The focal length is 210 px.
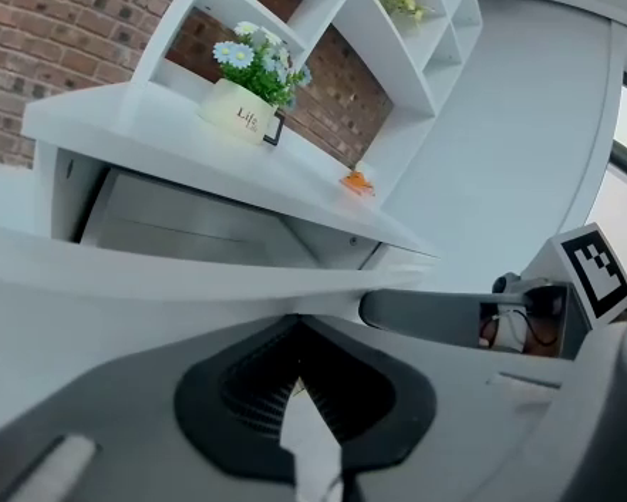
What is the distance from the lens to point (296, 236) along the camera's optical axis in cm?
47.0

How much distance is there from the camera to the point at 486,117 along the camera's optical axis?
0.894 meters

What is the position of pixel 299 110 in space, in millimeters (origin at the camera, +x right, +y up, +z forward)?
(-53, 576, 760)

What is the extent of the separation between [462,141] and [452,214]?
42.8 centimetres

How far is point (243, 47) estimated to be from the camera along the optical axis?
205 mm

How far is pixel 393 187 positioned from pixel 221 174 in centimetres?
95.9

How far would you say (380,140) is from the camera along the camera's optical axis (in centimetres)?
97.9

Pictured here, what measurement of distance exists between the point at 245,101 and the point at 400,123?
92.4 centimetres

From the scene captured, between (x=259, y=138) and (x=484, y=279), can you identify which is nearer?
(x=259, y=138)

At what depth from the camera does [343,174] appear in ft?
3.407

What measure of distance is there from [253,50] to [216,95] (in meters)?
0.093

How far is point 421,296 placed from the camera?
13.0 cm

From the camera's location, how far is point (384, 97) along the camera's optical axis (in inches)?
37.65

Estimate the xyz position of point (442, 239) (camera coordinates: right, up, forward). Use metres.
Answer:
(0.701, 0.042, 1.085)

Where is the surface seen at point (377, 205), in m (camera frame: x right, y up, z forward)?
(0.306, 0.210, 0.986)

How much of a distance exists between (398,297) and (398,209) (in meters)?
1.210

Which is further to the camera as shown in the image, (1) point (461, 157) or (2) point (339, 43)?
(1) point (461, 157)

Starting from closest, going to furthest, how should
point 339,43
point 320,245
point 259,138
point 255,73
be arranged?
1. point 255,73
2. point 259,138
3. point 320,245
4. point 339,43

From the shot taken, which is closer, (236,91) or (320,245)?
(236,91)

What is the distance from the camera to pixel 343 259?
38.4cm

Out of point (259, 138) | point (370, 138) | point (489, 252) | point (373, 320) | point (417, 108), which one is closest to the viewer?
point (373, 320)

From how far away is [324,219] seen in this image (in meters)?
0.202

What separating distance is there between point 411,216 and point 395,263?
885mm
